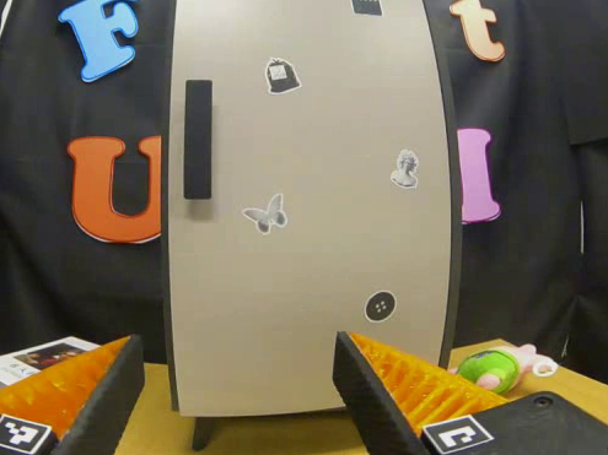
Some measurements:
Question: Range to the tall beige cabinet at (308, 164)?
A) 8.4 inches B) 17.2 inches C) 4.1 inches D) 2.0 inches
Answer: B) 17.2 inches

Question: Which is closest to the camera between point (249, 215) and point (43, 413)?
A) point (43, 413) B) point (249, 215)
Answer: A) point (43, 413)

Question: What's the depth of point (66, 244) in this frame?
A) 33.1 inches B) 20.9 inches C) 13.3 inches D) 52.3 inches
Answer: A) 33.1 inches

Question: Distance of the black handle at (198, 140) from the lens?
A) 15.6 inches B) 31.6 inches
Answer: A) 15.6 inches

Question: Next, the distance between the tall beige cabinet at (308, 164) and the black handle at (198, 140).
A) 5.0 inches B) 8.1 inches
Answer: A) 5.0 inches

